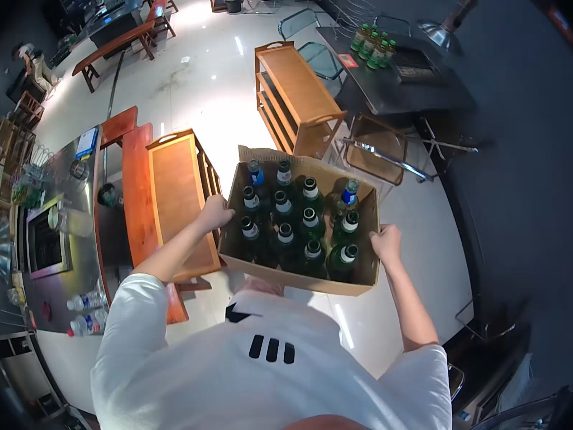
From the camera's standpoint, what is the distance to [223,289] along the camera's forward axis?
4.550 ft

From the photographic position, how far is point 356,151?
166.4cm

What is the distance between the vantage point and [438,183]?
5.477 ft

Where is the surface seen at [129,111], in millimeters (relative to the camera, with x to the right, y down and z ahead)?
(-1123, -732, 1135)

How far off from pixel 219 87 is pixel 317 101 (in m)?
1.162

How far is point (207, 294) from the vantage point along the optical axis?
4.496 feet

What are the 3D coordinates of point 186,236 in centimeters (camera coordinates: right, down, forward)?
(-18.5, 3.9, 37.5)

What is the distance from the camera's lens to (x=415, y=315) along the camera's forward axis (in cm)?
33.2

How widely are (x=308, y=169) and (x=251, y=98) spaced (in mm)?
1455

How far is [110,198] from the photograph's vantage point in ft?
3.930

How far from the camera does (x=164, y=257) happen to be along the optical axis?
1.142ft

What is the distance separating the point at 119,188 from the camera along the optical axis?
4.001ft

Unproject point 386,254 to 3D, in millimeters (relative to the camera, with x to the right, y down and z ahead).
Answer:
(198, 78, 401)

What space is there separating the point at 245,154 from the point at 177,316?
894mm

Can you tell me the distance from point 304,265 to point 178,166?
2.373ft

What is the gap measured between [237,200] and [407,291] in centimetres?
44.5

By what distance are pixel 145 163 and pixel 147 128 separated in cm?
25.5

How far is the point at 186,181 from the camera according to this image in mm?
946
